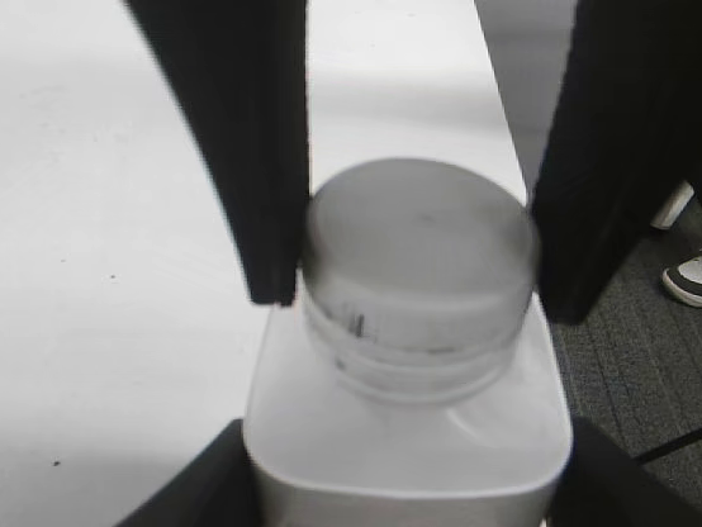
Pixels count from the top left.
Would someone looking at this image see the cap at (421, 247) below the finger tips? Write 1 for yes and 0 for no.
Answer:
0
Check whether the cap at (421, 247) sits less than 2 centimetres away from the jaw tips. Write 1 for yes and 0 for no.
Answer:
0
